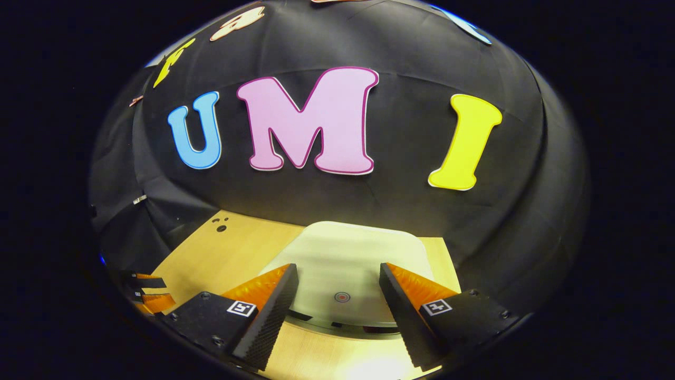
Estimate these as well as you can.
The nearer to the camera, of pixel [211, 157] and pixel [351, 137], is pixel [351, 137].
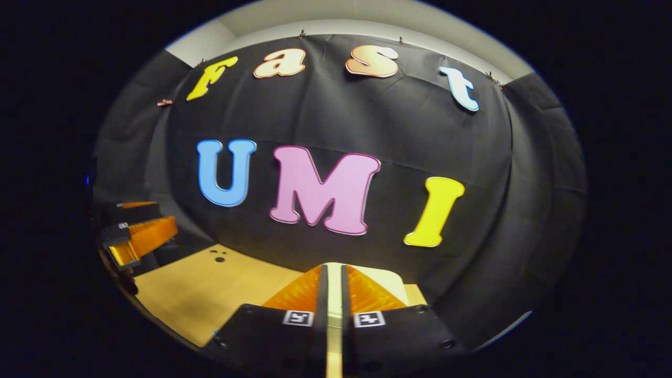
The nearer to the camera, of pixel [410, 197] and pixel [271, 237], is pixel [410, 197].
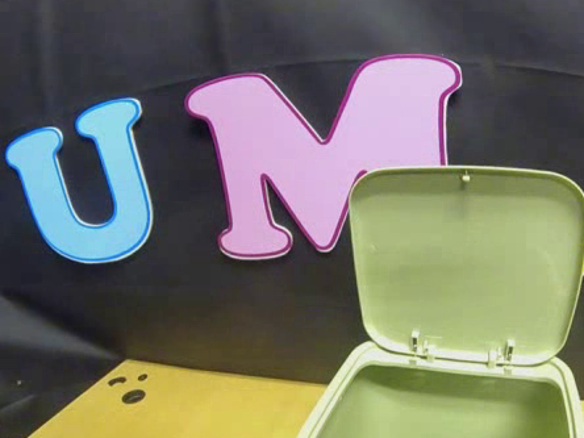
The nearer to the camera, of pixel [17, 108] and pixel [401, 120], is pixel [401, 120].
